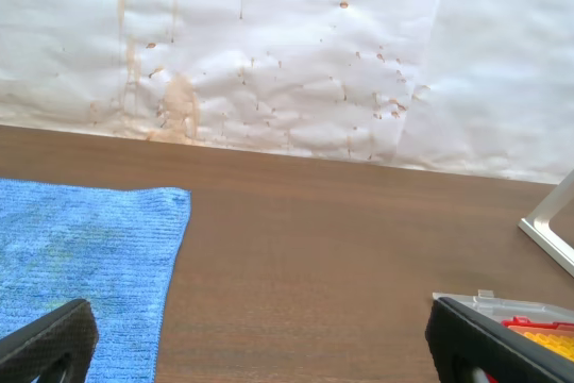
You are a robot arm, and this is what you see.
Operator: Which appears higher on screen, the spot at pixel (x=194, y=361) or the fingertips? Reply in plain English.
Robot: In the camera image, the fingertips appear higher than the spot at pixel (x=194, y=361).
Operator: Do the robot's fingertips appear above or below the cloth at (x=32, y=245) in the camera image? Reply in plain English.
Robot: The robot's fingertips appear below the cloth at (x=32, y=245) in the camera image.
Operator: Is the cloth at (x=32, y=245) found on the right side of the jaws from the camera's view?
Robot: Nope.
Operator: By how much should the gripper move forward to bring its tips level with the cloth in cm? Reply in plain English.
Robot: Looks like 20.4 cm.
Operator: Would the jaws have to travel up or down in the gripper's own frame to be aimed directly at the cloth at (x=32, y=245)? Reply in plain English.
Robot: It's down.
